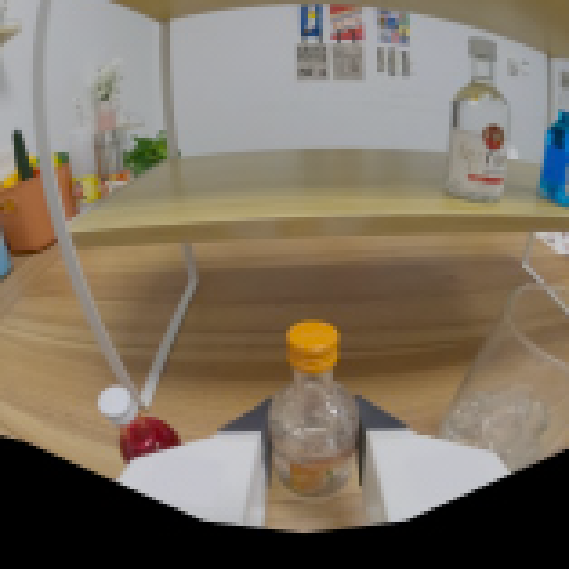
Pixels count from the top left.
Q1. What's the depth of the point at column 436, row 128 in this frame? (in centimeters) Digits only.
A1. 169.8

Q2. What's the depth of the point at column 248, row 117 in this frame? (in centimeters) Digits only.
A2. 171.6

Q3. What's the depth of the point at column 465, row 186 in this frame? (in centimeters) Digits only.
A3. 14.8

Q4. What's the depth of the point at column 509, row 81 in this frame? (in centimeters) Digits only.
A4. 144.1

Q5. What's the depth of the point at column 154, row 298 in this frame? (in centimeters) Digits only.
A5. 37.0

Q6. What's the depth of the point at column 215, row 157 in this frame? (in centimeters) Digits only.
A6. 29.0

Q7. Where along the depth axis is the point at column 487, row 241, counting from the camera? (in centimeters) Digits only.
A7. 45.5

